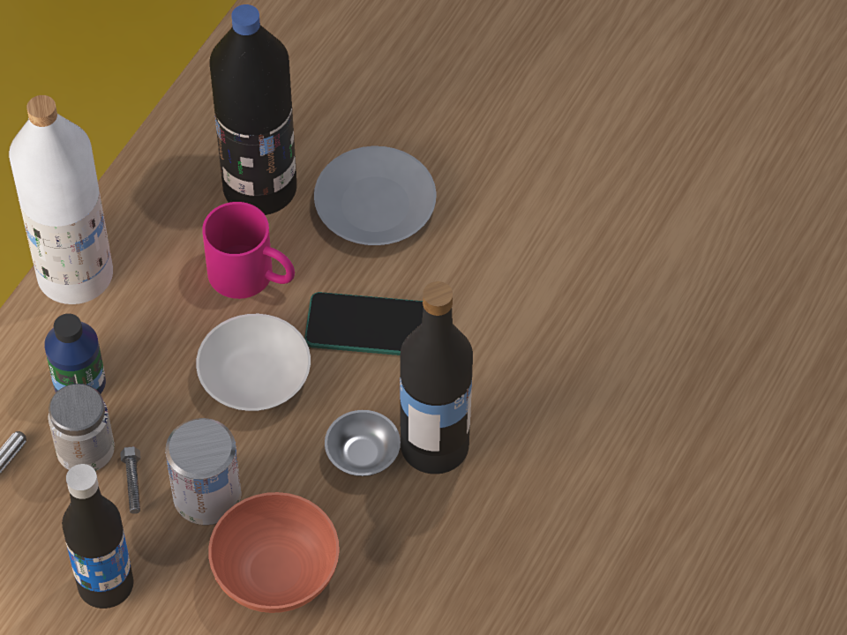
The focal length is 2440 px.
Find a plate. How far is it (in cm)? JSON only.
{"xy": [375, 195], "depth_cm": 287.7}
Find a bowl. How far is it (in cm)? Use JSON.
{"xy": [273, 552], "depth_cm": 261.9}
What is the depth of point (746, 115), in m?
2.950
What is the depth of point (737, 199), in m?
2.881
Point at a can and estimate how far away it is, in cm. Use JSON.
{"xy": [203, 470], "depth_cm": 255.2}
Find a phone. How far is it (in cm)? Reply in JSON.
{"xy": [361, 323], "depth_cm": 277.4}
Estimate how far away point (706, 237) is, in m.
2.852
